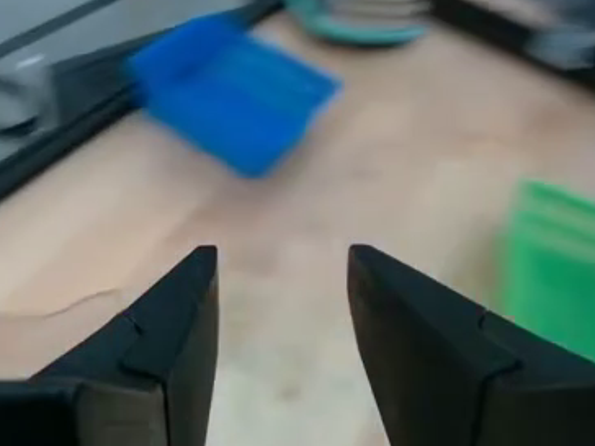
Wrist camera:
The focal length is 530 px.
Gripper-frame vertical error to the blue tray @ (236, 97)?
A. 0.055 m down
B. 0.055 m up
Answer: A
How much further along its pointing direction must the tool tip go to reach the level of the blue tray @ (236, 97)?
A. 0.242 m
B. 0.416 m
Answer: B
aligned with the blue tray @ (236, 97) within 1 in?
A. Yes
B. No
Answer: B
